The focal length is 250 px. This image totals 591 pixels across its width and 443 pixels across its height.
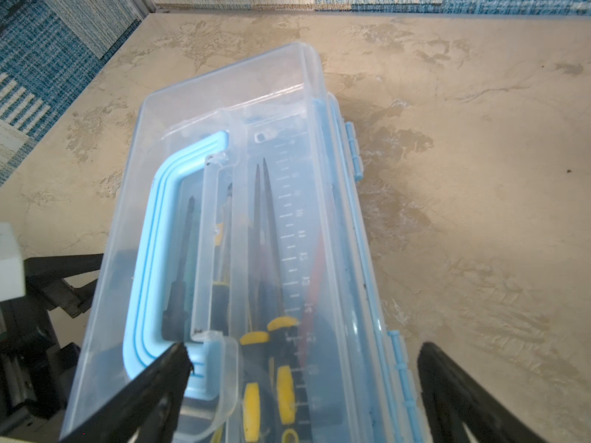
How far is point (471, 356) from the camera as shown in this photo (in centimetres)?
17.9

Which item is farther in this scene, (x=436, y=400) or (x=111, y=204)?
(x=111, y=204)

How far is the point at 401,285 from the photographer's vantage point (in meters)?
0.209

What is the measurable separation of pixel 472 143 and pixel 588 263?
4.90 inches

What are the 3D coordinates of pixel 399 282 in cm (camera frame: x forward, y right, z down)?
(21.1, 8.9, 4.9)

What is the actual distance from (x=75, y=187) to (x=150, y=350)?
1.289 feet

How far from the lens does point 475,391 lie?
0.069m

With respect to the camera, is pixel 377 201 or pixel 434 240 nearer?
pixel 434 240

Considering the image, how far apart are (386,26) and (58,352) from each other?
18.56 inches

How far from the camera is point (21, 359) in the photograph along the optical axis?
0.165m

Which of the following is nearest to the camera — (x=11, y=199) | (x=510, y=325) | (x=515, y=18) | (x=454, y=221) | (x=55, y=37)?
(x=510, y=325)

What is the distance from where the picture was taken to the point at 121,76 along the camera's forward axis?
1.576 feet

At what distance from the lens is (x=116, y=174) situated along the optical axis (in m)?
0.372

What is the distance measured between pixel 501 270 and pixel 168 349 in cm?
23.3

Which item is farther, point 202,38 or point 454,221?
point 202,38

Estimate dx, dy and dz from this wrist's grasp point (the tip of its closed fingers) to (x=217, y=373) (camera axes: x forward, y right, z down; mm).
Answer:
(18, -36, 14)

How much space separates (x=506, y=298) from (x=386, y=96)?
0.225m

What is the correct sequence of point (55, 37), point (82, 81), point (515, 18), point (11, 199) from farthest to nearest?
1. point (82, 81)
2. point (55, 37)
3. point (11, 199)
4. point (515, 18)

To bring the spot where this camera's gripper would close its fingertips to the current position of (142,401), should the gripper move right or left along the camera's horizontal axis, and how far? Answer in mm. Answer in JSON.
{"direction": "left", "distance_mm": 44}

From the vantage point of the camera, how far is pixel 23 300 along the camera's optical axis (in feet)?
0.590

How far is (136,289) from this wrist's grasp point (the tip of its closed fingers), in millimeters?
94

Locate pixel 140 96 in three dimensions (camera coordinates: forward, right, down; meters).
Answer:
(0.437, -0.266, -0.202)

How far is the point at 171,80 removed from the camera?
427 mm

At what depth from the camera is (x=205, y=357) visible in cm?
11.3

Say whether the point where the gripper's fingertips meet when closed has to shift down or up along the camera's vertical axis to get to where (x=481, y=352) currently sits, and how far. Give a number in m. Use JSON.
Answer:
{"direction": "down", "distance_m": 0.040}

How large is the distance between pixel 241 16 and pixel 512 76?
1.408 feet

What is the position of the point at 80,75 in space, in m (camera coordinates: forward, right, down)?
(0.549, -0.462, -0.295)
